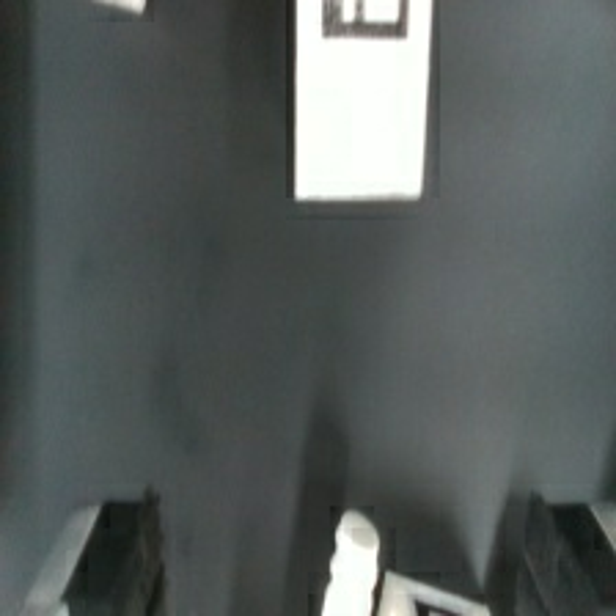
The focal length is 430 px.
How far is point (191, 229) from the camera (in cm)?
13.4
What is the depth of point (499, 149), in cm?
13.4
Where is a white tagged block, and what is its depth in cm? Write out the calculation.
Position in the image: (361, 81)
Opposite edges: (295, 100), (424, 100)
Span in pixels = 424 − 295 = 129 px
True span ≈ 3.0 cm
Distance = focal length × true span ÷ span in pixels = 430 × 3.0 ÷ 129 = 10.0 cm
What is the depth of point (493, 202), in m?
0.14
